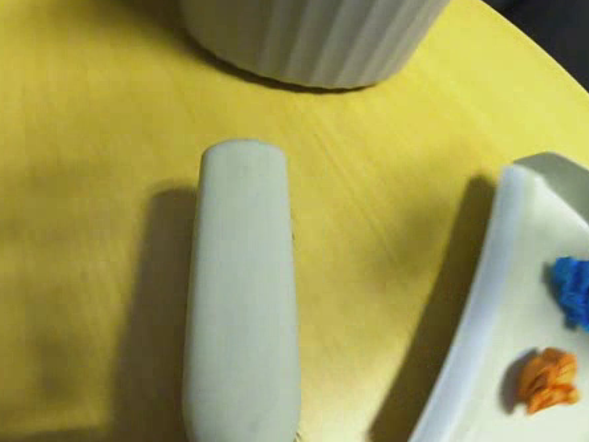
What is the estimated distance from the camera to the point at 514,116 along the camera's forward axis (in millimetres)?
307

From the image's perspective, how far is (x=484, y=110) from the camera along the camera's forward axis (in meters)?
0.30

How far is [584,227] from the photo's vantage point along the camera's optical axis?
0.25 metres

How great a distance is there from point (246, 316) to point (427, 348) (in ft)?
0.36

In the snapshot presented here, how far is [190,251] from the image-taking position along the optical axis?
18.7 cm

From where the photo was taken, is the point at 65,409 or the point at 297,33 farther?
the point at 297,33

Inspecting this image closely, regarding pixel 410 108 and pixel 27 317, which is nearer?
pixel 27 317

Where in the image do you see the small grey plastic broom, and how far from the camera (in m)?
[240,304], 0.123 m

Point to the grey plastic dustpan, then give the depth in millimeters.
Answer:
[556, 344], 204 millimeters

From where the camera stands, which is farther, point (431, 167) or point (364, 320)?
point (431, 167)

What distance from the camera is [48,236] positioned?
0.17 m

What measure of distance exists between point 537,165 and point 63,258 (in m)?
0.28

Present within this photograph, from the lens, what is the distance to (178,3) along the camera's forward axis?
0.950 ft

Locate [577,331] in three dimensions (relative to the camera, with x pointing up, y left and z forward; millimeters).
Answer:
(-70, -178, 212)

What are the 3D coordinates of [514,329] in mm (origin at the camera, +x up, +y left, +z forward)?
(-63, -122, 202)

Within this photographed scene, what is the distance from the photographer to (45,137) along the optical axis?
20.0 cm

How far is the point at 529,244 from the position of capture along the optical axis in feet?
0.76

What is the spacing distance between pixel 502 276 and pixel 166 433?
0.19 meters

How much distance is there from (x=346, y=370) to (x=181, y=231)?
0.10 meters
